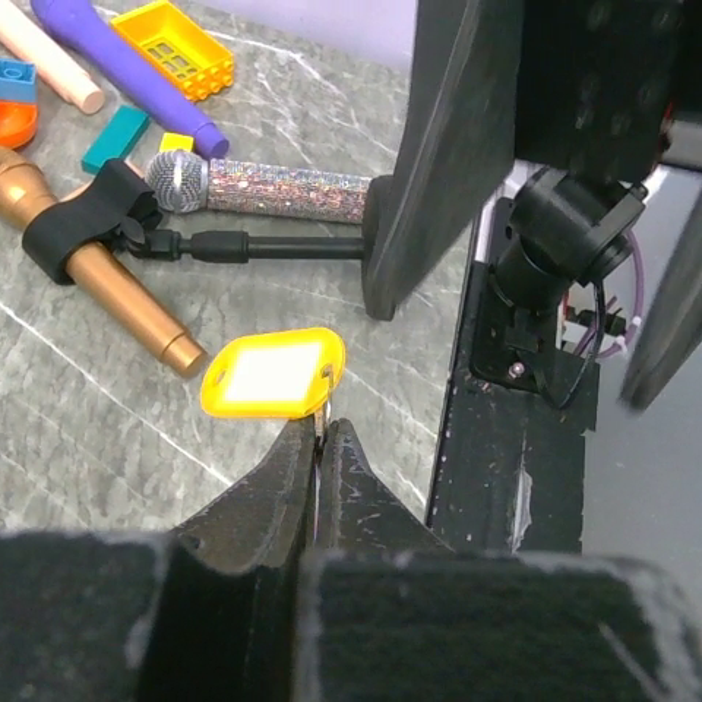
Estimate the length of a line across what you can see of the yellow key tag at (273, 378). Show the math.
Physical size: about 2.0 cm
Edges: (273, 332), (273, 417)
Size in pixels = 417 - 332 = 85 px
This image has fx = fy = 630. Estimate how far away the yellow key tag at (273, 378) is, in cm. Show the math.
Distance = focal length * physical size / size in pixels = 630 * 2.0 / 85 = 14.8 cm
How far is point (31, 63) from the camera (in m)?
0.514
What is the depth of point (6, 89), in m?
0.498
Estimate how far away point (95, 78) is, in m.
0.576
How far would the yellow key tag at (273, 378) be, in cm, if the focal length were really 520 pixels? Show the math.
Distance = focal length * physical size / size in pixels = 520 * 2.0 / 85 = 12.2 cm
